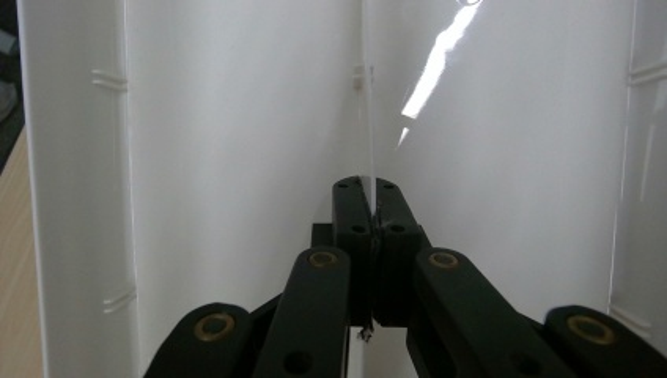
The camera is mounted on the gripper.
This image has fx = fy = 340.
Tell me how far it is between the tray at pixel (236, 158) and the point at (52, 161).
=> About 2.8 inches, straight-line.
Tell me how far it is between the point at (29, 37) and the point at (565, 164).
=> About 8.5 inches, straight-line.
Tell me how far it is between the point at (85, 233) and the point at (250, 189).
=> About 3.0 inches, straight-line.
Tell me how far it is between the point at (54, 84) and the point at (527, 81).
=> About 7.6 inches, straight-line.
